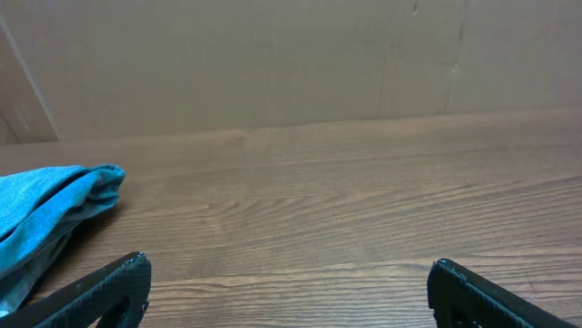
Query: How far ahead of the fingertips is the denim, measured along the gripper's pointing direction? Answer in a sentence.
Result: Along the tool axis, the denim sits beyond the tool tip by 17.8 centimetres.
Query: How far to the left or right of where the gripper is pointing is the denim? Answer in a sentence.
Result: The lateral offset of the denim from the gripper fingertips is 24.2 centimetres to the left.
